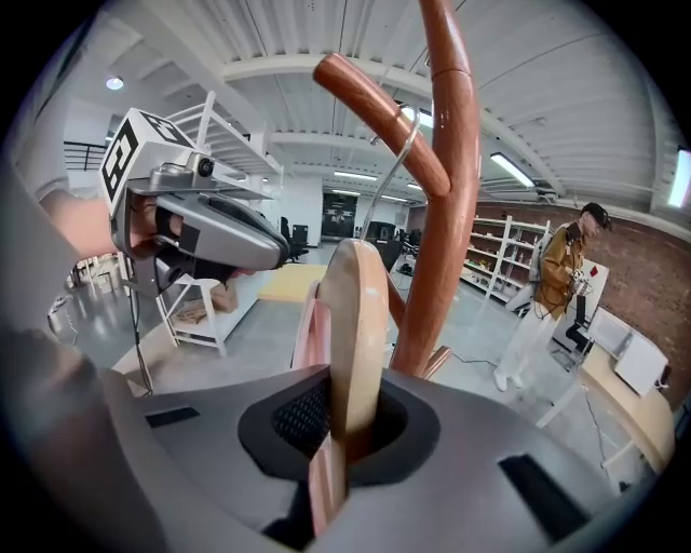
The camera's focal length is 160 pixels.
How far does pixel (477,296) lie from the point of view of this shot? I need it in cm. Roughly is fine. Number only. 337
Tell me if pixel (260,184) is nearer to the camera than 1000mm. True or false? False
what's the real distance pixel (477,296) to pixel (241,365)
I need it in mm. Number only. 4715
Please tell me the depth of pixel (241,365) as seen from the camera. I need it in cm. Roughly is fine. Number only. 113
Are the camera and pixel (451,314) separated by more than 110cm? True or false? True
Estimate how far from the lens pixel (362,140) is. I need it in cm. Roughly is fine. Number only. 271
